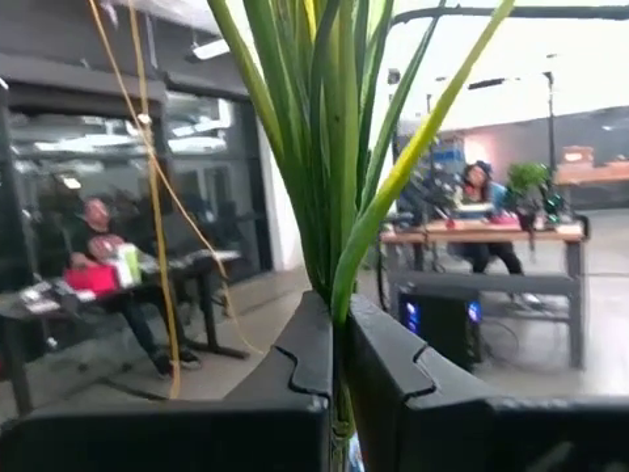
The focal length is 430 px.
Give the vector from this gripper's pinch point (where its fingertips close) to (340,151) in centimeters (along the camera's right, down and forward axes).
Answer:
(-0.2, -3.8, -1.1)

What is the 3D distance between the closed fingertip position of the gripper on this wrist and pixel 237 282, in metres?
5.013

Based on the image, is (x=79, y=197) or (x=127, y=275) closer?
(x=127, y=275)

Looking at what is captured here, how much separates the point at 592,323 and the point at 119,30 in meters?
4.534

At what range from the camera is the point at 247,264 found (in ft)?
16.672

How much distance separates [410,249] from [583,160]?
284.6cm

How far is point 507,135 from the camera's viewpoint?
3.819 m

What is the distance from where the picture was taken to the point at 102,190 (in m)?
3.712

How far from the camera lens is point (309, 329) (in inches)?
3.23

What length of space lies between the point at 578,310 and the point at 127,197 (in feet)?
11.982

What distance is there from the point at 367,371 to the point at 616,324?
3741 mm

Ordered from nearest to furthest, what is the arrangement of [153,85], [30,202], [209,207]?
[30,202], [153,85], [209,207]

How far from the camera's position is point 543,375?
2.501m

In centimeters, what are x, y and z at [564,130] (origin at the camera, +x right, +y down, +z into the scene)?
(273.1, -115.6, 469.4)

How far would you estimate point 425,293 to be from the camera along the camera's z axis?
2.645 meters

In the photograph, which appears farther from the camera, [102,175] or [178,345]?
[102,175]

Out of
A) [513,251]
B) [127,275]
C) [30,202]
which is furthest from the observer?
[30,202]

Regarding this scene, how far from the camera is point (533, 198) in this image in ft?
8.666

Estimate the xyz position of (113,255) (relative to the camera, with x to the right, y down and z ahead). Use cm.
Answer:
(-118.7, 11.2, 246.4)

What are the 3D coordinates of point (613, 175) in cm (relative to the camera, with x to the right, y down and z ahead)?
(327.2, -66.6, 469.2)

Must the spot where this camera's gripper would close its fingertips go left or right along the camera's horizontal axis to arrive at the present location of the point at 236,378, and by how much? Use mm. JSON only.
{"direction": "left", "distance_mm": 532}

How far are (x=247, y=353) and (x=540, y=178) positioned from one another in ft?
7.611

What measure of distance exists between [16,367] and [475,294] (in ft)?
8.618

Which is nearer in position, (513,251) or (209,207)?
(513,251)

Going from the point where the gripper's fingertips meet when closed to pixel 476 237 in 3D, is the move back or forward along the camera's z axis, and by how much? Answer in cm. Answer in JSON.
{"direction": "forward", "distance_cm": 256.0}

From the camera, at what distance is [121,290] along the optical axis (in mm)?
2332

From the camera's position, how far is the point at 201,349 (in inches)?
132.10
